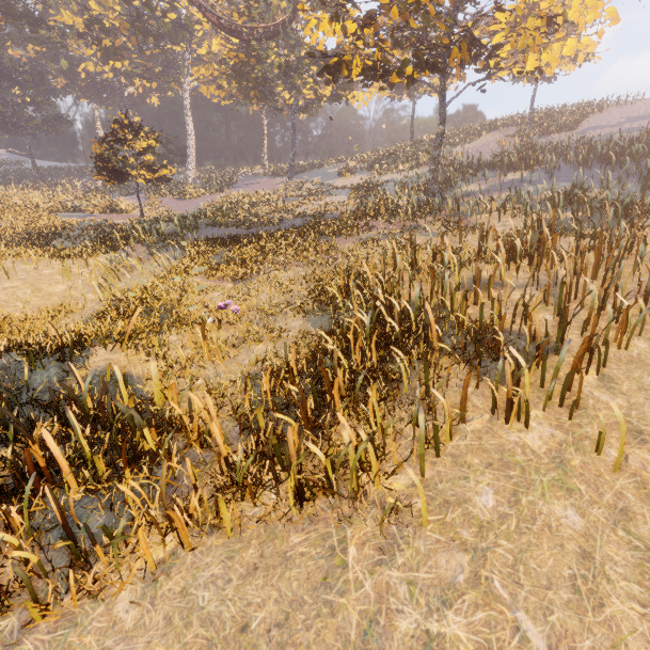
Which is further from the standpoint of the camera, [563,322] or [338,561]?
[563,322]

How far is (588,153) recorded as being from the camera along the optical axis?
66.8 feet

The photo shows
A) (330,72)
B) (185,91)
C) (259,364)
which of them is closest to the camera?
(259,364)

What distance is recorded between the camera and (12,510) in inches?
176

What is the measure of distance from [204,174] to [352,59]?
4930 centimetres

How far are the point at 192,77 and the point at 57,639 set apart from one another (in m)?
70.7

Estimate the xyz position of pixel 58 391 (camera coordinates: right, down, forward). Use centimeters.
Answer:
(-561, 139, 731)

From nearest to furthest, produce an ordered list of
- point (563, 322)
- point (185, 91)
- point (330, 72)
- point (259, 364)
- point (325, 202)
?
point (563, 322) < point (259, 364) < point (330, 72) < point (325, 202) < point (185, 91)

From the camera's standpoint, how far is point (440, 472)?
477cm

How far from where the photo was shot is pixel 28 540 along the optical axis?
4.58 meters

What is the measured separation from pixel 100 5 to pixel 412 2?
4488 cm

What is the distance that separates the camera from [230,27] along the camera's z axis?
98.8ft

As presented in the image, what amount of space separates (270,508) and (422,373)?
12.1ft

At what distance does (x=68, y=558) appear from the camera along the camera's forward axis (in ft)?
14.3

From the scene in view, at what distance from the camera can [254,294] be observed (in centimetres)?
1209

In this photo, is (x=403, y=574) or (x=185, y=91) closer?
(x=403, y=574)

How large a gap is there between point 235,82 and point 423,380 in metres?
43.5

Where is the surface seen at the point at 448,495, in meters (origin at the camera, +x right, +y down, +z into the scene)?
(1.61, 2.22, 4.45)

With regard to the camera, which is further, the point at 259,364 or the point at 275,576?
the point at 259,364

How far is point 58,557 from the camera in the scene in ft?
14.4

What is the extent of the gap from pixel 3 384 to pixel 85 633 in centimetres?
656

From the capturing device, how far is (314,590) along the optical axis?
12.4ft

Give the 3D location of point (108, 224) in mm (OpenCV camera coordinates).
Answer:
(-15571, -7240, 24736)
